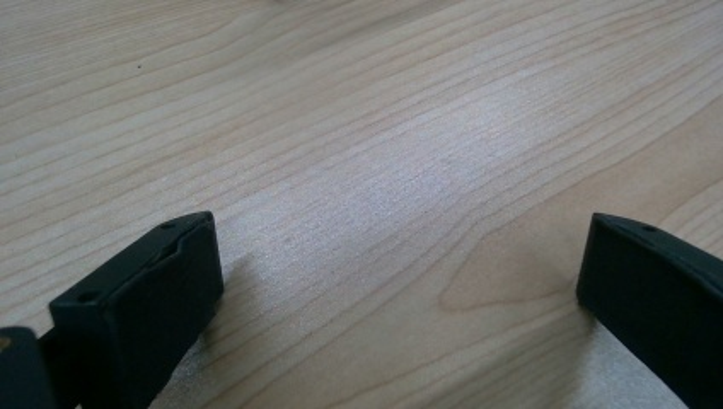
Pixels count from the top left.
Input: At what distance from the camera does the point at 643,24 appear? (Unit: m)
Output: 0.143 m.
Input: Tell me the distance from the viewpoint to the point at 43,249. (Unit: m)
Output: 0.102 m.
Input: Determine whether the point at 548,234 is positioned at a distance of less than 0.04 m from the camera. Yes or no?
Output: No.
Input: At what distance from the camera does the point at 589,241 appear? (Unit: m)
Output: 0.082 m.
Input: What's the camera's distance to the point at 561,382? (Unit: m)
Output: 0.087 m.
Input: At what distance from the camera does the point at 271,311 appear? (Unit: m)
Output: 0.095 m.
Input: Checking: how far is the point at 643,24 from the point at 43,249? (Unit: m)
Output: 0.218 m.
